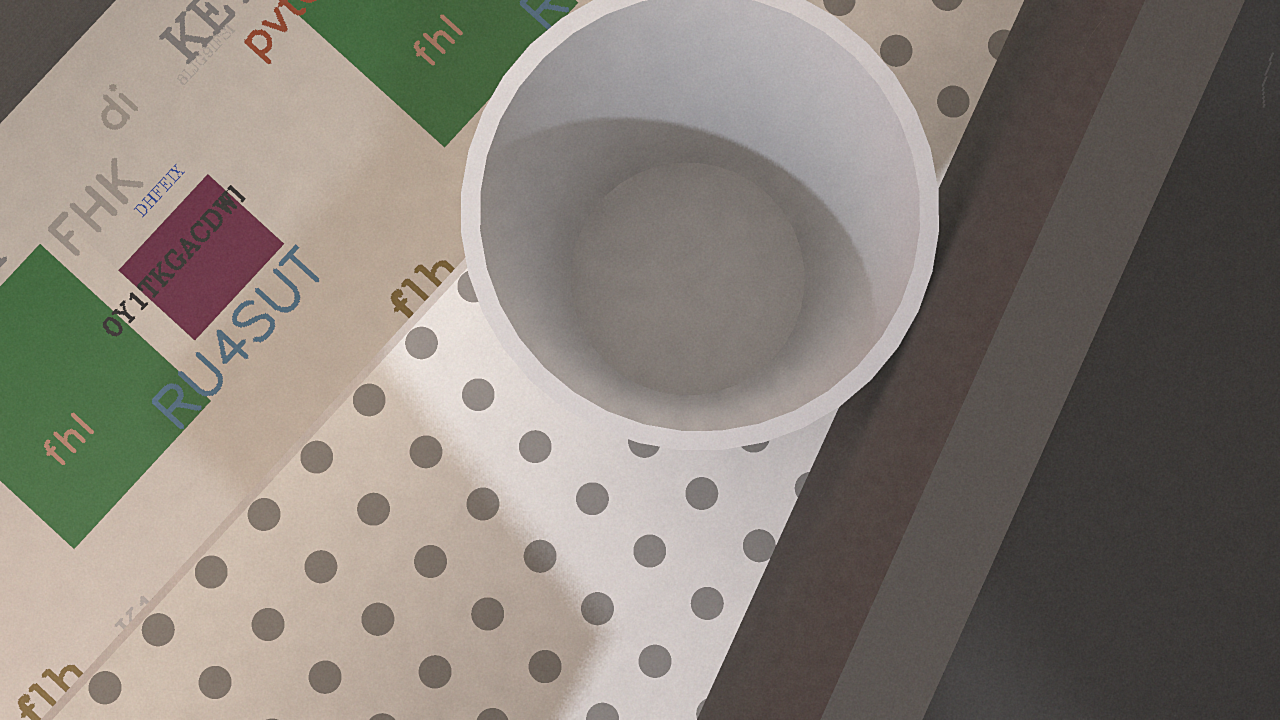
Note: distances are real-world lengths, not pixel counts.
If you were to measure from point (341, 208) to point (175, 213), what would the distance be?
0.078 meters

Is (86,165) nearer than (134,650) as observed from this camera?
No

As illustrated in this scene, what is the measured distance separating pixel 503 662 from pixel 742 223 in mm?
99

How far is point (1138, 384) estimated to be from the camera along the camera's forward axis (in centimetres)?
47.1

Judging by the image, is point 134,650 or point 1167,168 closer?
point 1167,168

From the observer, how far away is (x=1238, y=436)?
1.544ft

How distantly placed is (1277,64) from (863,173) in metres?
0.117

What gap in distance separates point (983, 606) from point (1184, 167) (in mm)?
97

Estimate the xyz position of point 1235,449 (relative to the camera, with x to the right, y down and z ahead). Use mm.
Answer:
(118, 18, 470)

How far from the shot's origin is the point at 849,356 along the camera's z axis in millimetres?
385

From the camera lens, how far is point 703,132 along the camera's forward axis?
45.2 centimetres

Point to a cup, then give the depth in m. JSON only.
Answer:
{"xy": [699, 217], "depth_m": 0.473}

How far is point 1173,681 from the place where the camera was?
1.532ft

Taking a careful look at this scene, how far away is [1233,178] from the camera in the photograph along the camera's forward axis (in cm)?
47.4

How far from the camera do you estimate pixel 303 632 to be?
471mm

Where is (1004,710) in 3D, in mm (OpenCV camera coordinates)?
(72, 69, 467)

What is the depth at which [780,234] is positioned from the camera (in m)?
0.472

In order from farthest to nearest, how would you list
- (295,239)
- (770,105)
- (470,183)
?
(295,239) > (770,105) > (470,183)
